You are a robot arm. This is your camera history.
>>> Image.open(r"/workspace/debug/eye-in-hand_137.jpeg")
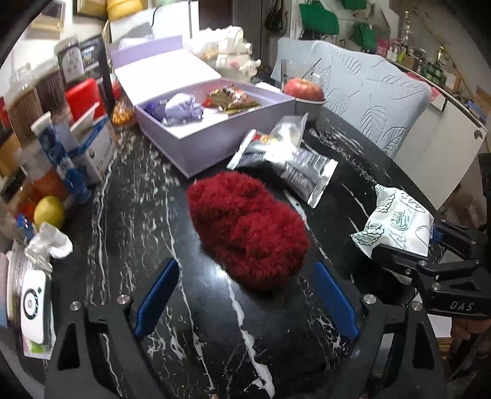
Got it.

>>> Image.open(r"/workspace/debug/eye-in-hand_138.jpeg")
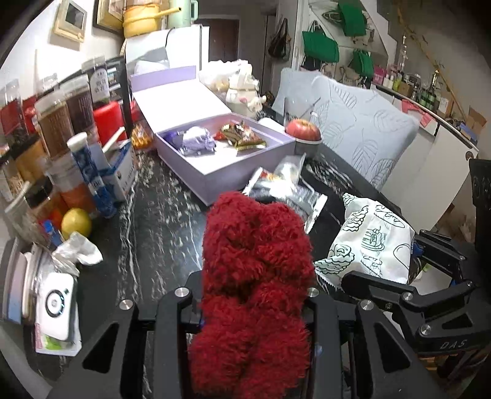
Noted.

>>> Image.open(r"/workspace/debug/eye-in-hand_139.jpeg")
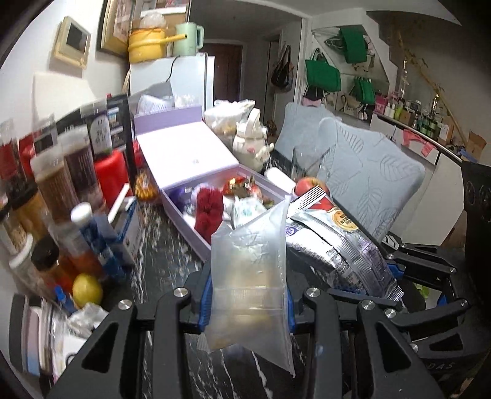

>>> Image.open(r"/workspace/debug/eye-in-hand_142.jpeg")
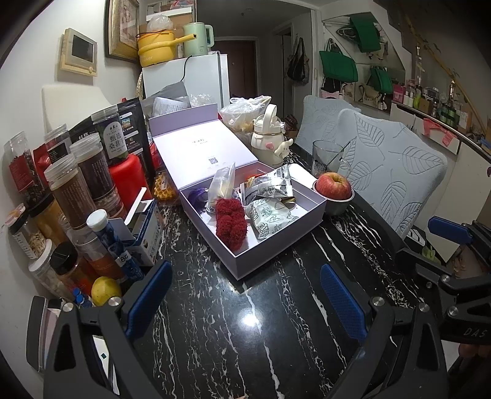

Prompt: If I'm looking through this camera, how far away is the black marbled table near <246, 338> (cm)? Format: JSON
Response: {"result_cm": 20.8}

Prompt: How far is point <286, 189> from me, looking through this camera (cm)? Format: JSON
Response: {"result_cm": 33.8}

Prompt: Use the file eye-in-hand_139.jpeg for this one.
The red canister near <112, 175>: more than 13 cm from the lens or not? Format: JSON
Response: {"result": true}

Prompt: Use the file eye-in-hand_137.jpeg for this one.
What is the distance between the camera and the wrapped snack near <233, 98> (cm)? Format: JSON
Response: {"result_cm": 31.1}

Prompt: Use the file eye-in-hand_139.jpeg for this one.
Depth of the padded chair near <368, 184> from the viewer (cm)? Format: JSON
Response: {"result_cm": 50.6}

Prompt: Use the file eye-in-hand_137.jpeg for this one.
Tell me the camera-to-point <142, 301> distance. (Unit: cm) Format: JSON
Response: {"result_cm": 6.8}

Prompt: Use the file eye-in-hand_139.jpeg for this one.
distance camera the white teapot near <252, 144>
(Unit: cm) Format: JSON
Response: {"result_cm": 50.0}

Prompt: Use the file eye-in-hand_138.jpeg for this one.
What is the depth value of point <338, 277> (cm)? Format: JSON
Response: {"result_cm": 10.9}

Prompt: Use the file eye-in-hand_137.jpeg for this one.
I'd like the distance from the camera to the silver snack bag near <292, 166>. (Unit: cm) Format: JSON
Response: {"result_cm": 19.9}

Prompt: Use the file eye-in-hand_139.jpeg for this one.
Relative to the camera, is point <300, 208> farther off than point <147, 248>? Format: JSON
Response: {"result": false}

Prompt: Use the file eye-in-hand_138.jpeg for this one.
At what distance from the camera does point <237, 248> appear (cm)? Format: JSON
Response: {"result_cm": 7.0}

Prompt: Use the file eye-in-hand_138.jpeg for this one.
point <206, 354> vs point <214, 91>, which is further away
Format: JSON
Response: {"result": "point <214, 91>"}

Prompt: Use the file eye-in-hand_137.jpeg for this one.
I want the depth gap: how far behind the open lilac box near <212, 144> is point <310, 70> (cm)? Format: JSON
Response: {"result_cm": 10.9}

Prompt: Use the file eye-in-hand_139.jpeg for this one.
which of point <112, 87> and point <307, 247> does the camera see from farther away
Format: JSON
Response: {"result": "point <112, 87>"}

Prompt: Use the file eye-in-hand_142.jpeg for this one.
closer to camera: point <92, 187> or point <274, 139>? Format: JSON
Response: {"result": "point <92, 187>"}

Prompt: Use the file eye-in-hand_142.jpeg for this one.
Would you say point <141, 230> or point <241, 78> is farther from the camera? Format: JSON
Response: {"result": "point <241, 78>"}

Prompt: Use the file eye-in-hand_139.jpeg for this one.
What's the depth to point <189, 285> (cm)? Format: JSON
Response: {"result_cm": 8.4}

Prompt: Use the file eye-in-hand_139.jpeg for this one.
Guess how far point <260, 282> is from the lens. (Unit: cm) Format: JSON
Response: {"result_cm": 8.0}

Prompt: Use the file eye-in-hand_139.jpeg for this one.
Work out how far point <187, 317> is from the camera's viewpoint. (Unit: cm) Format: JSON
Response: {"result_cm": 6.6}

